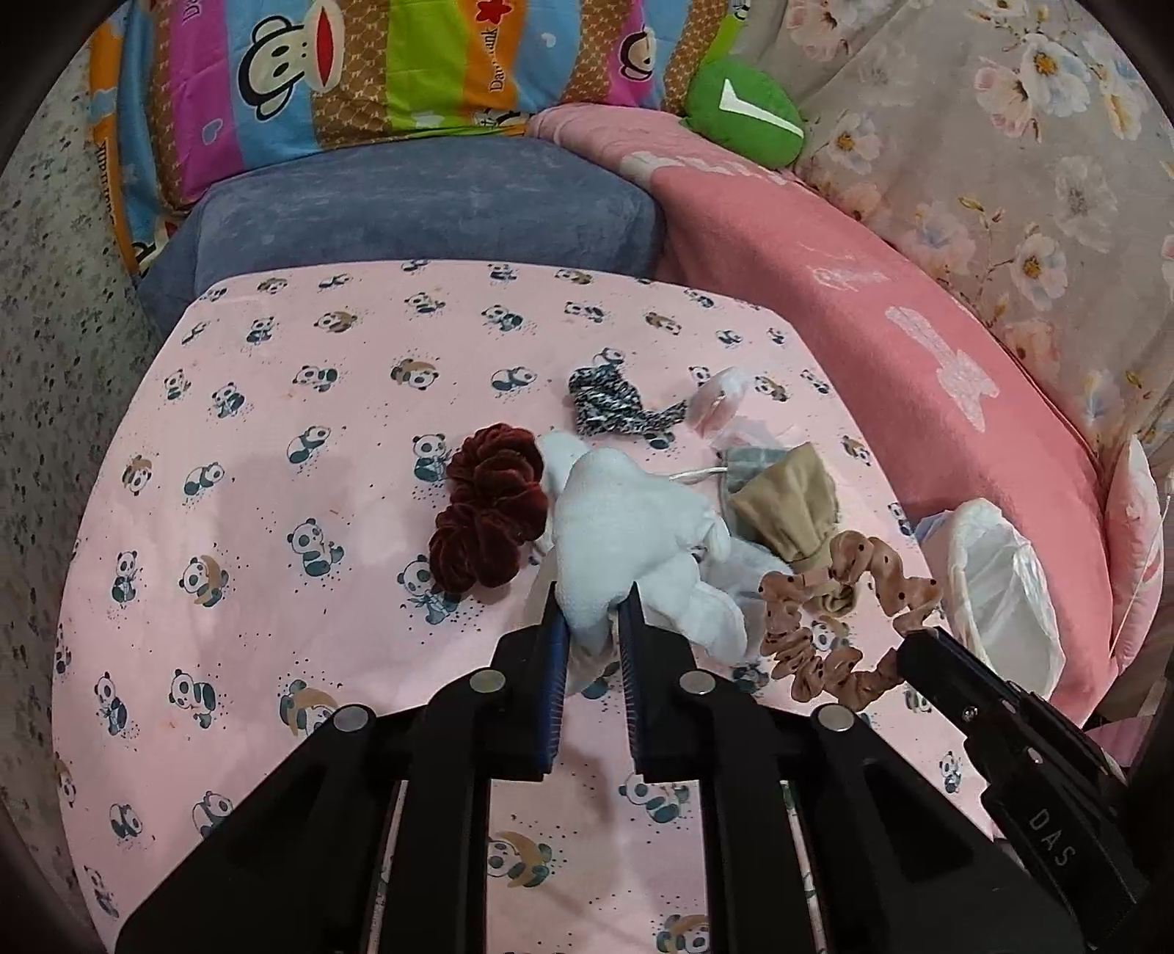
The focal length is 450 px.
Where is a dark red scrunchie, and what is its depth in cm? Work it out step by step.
Location: (489, 514)
Endpoints: (475, 586), (511, 426)
Apparent size = sqrt((511 - 475)^2 + (586 - 426)^2) = 164 px
Actual size ≈ 8.0 cm
Depth = focal length * actual size / apparent size = 450 * 8.0 / 164 = 22.0 cm
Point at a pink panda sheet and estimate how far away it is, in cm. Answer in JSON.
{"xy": [294, 456], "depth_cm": 23.0}
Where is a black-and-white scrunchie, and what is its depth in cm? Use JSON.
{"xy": [610, 401], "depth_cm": 28.4}
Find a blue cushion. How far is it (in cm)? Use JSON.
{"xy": [419, 206], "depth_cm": 44.3}
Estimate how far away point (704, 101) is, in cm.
83.6
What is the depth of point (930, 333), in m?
0.537
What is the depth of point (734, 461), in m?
0.288
